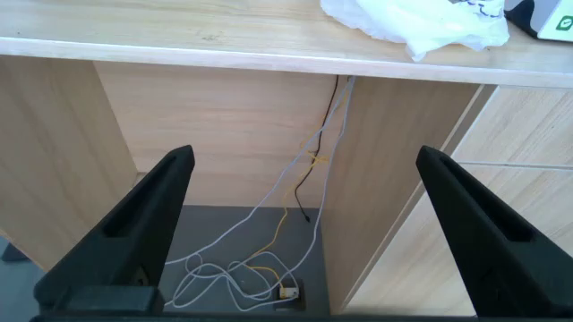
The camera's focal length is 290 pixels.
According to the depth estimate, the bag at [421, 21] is 0.310 m from the camera.
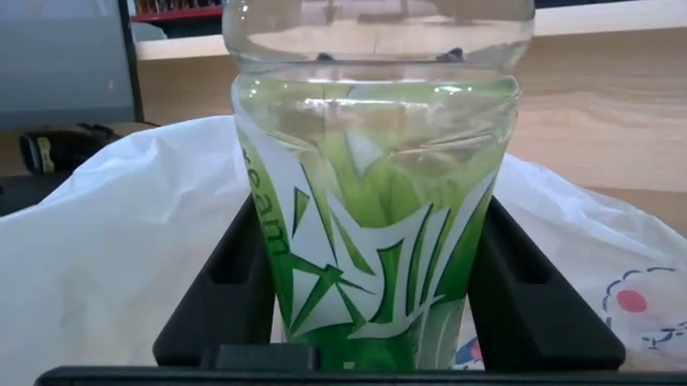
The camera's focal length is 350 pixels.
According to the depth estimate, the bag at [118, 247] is 0.114 m from the camera.
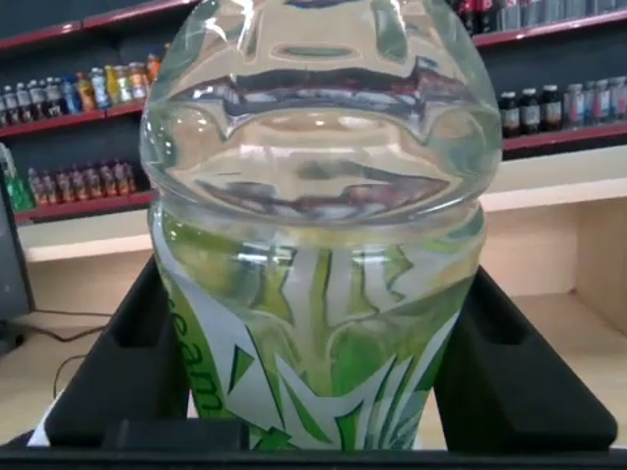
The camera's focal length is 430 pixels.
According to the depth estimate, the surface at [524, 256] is 0.554 m from the camera.
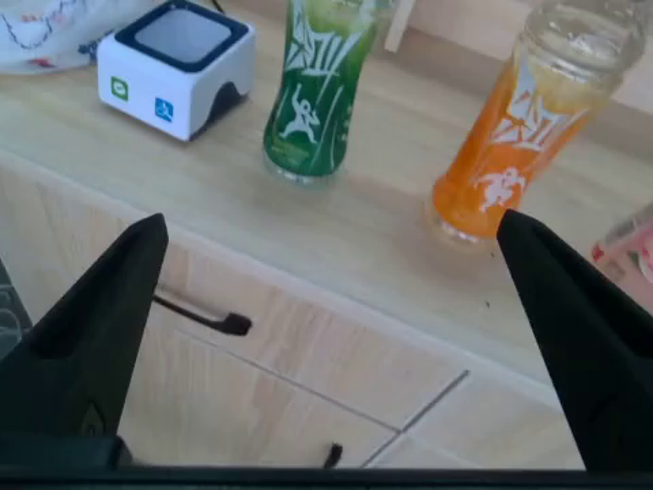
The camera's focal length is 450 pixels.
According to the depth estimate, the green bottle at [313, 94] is 0.302 m from the camera.
